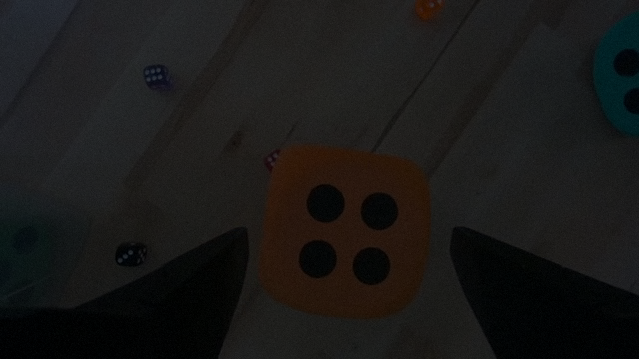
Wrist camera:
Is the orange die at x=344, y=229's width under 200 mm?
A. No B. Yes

B.

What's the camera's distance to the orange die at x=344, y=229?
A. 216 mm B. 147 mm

B.

